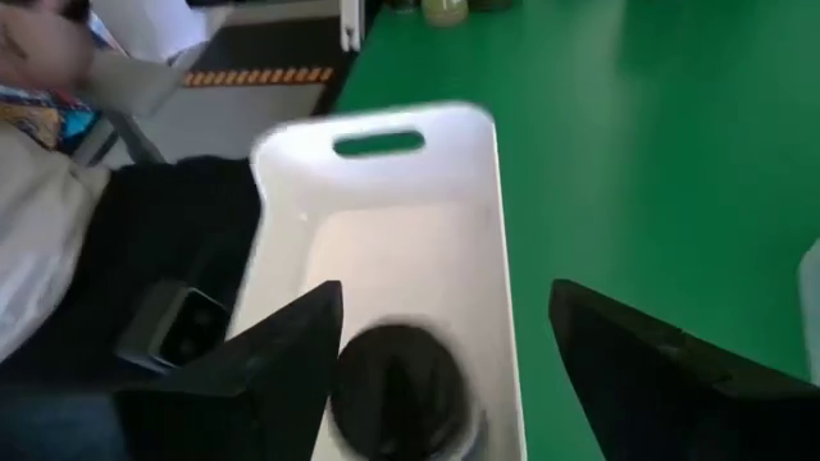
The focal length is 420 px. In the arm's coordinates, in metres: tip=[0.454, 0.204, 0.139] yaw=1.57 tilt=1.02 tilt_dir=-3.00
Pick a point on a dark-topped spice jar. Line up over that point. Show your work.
Dark-topped spice jar: at (400, 387)
Where the gripper would land: (488, 414)
Error right in the image ≈ -0.023 m
Error up in the image ≈ -0.010 m (measured in the arm's xy plane; from this camera angle, the point appears above the landing spot)
Image right, in the arm's axes = (cos(yaw), sin(yaw)) = (cos(1.57), sin(1.57)) = (0.001, 1.000)
Image up, in the arm's axes = (-sin(yaw), cos(yaw)) = (-1.000, 0.001)
Move = error right × image right + error up × image up = -0.023 × (0.001, 1.000) + (-0.010) × (-1.000, 0.001) = (0.010, -0.023) m
Target = tip + move = (0.454, 0.204) + (0.010, -0.023) = (0.464, 0.181) m
Distance to move = √(0.010² + (-0.023)²) = 0.025 m
Lined up before moving (within 0.02 m)? 0.025 ≥ 0.02, so no
